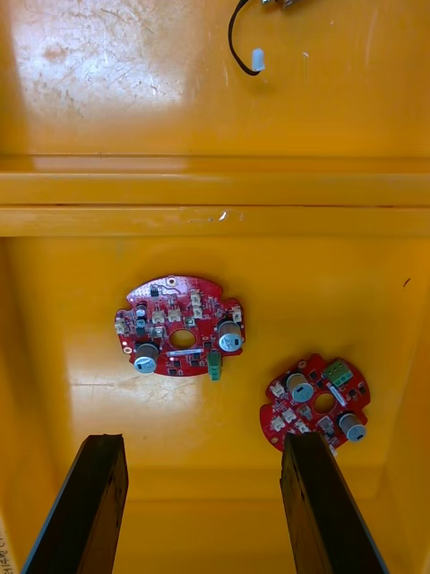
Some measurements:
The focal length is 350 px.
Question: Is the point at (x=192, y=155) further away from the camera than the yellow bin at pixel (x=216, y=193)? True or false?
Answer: true

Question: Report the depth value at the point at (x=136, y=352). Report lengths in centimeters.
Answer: 25.2 cm

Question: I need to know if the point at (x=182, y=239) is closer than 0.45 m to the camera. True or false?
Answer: true

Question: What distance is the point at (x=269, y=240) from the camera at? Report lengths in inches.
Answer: 9.4 in

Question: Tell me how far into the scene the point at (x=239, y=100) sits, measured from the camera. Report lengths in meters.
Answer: 0.210 m

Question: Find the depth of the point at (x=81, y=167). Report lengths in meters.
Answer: 0.195 m

